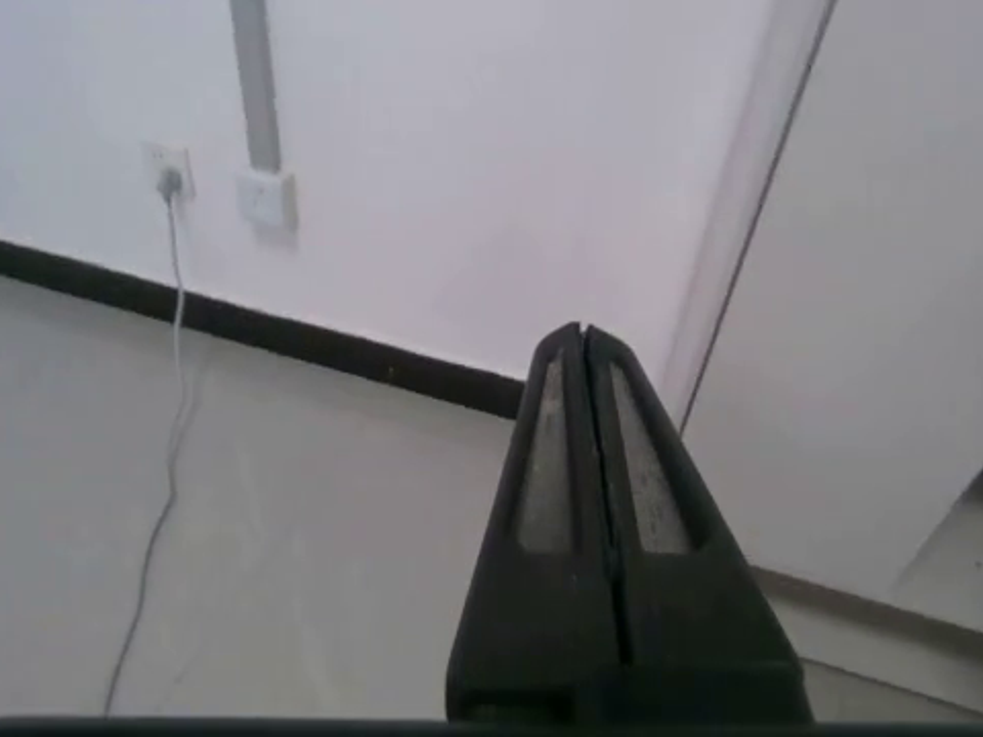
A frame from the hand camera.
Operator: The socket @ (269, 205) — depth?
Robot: 0.635 metres
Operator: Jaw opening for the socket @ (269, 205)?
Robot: 0.056 metres
